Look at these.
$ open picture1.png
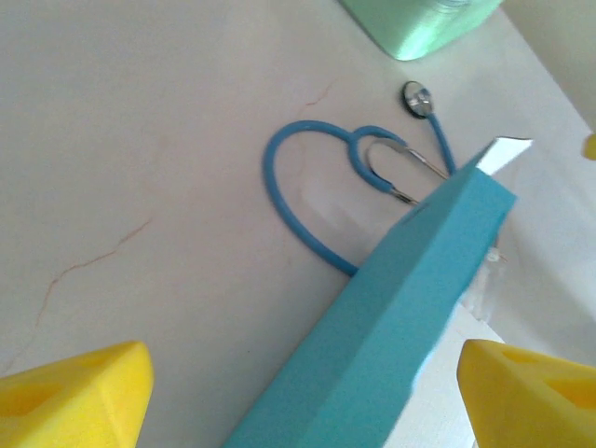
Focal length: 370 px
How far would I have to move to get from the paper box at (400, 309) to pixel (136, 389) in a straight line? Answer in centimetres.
10.7
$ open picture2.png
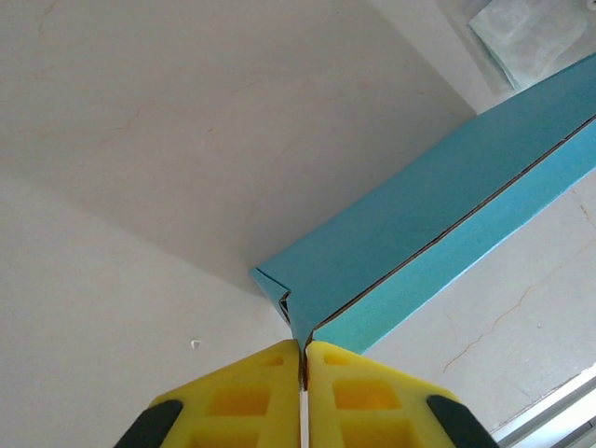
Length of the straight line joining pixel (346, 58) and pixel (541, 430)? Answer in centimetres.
31.7
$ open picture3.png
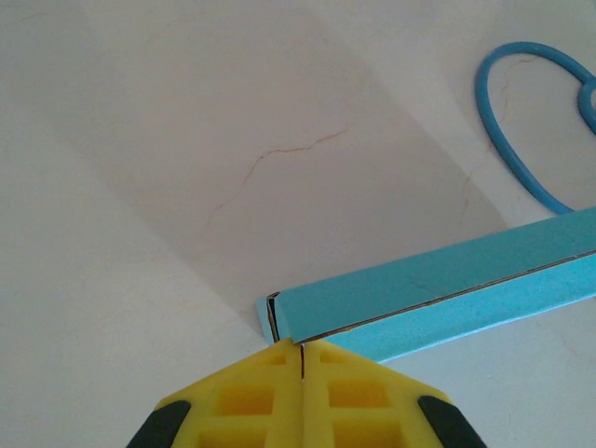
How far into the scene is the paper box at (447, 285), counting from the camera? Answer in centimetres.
11.0
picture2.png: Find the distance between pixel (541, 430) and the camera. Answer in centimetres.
28.4
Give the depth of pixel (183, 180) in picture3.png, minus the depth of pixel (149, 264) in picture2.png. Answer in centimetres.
4.2
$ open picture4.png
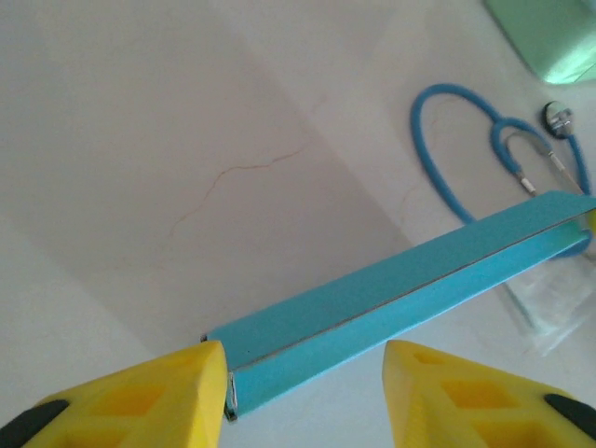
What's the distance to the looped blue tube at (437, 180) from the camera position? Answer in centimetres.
33.8
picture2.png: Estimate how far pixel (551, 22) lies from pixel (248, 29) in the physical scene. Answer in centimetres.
23.2
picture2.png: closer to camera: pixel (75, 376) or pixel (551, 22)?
pixel (75, 376)
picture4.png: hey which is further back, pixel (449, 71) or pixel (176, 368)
pixel (449, 71)
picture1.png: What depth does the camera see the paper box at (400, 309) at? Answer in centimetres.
15.5
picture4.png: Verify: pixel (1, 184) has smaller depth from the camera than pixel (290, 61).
yes
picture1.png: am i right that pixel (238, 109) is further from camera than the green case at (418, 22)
no
